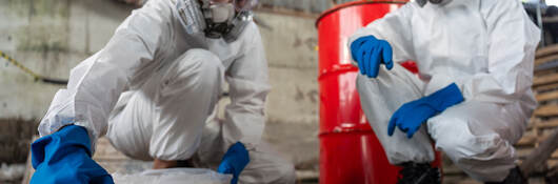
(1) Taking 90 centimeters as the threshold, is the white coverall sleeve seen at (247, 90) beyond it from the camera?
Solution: Yes
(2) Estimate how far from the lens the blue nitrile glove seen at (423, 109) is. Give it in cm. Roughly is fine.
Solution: Looking through the camera, the blue nitrile glove seen at (423, 109) is about 199 centimeters away.
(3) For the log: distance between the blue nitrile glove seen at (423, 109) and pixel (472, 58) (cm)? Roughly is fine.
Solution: Taking depth into account, the blue nitrile glove seen at (423, 109) and pixel (472, 58) are 33 centimeters apart.
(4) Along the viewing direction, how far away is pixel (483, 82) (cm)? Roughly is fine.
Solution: The estimated depth of pixel (483, 82) from the camera is 198 centimeters.
